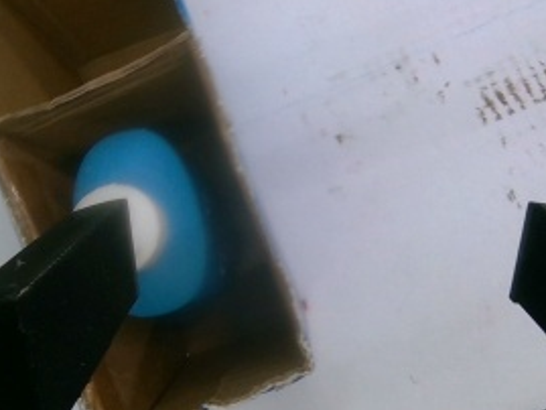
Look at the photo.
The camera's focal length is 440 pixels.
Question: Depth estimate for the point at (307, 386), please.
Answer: That's 336 millimeters.

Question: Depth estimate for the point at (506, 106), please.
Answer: That's 351 millimeters.

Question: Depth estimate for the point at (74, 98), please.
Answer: That's 185 millimeters.

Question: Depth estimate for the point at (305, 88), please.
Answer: That's 353 millimeters.

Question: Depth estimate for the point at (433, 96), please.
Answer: That's 352 millimeters.

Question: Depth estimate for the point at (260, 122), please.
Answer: That's 351 millimeters.

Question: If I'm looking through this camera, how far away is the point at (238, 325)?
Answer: Looks like 334 millimeters.

